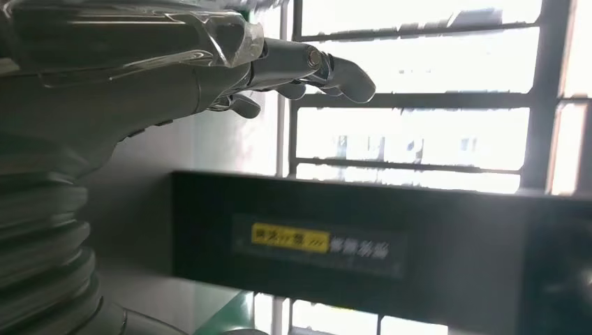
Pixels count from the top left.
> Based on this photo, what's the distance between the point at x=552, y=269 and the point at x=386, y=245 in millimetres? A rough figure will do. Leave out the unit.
138
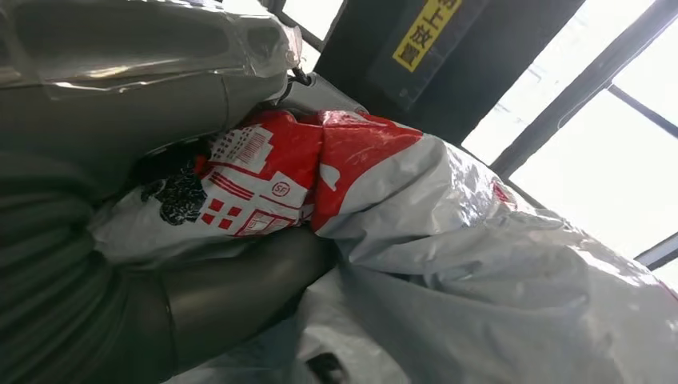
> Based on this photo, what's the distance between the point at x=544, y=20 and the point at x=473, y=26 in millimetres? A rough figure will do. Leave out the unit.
40
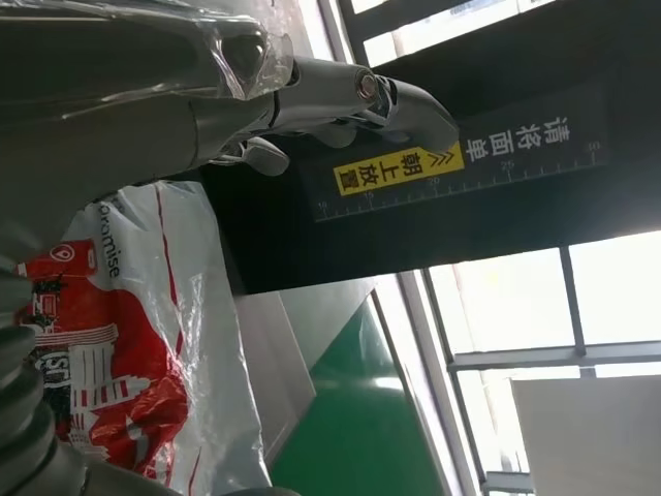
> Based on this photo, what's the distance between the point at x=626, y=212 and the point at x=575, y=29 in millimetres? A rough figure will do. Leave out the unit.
99
